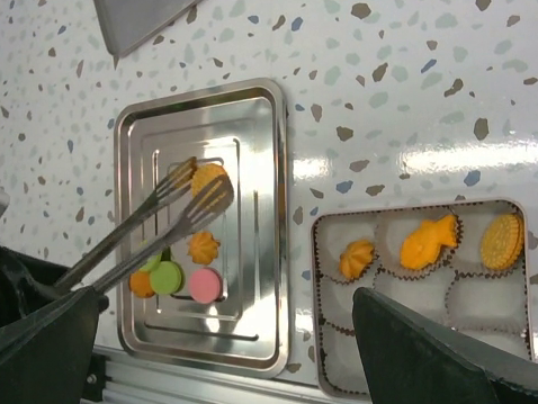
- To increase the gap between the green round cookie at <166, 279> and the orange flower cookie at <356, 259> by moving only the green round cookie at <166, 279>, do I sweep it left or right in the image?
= left
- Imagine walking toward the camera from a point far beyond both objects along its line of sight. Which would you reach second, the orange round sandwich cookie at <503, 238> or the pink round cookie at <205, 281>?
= the orange round sandwich cookie
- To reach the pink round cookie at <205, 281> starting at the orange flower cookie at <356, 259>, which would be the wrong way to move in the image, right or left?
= right
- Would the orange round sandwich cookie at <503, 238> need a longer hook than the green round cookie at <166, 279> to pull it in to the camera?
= no
